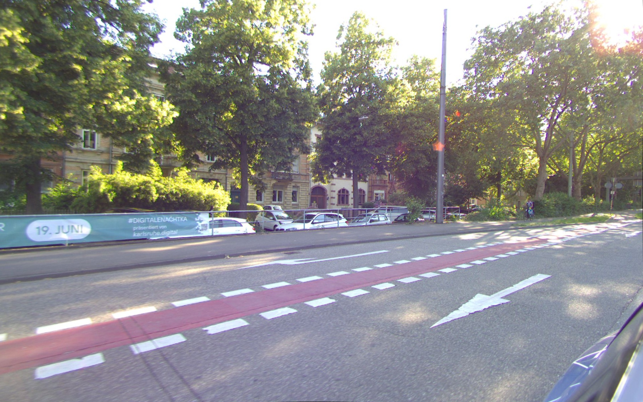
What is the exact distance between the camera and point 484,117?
26952mm

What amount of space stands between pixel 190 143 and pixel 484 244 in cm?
1504

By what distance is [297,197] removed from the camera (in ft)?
137

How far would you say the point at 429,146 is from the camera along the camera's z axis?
28270 mm

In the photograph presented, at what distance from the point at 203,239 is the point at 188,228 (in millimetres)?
676

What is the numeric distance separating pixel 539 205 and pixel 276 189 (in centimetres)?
2630

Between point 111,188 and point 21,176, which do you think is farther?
point 111,188

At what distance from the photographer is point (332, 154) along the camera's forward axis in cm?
2660

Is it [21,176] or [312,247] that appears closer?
[312,247]

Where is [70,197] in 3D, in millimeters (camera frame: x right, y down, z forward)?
(-16029, 12, 21632)

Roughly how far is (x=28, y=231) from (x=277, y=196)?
31.5 metres

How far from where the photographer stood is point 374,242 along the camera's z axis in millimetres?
11396

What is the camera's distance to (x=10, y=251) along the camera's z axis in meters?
7.86

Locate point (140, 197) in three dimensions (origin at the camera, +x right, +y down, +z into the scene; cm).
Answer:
(-1213, 4, 2280)

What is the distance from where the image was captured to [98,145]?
27.2 meters

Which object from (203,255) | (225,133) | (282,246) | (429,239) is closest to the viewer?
(203,255)

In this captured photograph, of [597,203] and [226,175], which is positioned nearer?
[226,175]

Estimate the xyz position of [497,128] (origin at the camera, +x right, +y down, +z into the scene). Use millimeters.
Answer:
(16176, -5961, 29870)

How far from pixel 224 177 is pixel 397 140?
18.0 metres

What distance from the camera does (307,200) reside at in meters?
42.4

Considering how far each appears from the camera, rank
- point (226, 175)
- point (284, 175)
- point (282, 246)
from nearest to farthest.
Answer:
point (282, 246)
point (226, 175)
point (284, 175)

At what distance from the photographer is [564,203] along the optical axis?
102 ft

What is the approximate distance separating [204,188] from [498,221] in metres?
21.0
